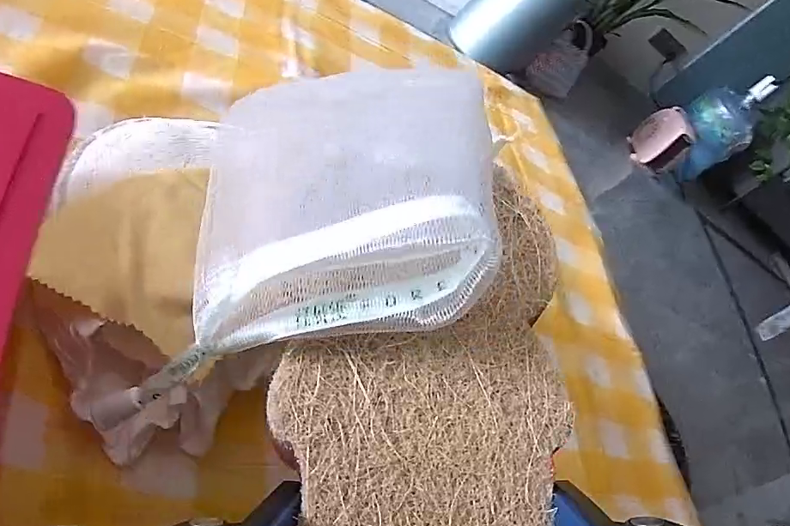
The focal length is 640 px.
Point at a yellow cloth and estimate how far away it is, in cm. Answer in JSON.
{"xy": [121, 260], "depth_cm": 21.9}
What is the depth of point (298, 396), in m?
0.139
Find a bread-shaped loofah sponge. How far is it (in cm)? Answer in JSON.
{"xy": [426, 457], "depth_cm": 13.9}
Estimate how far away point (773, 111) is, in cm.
239.8
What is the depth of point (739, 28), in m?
2.109
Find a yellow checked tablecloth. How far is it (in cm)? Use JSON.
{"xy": [104, 3], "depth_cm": 31.1}
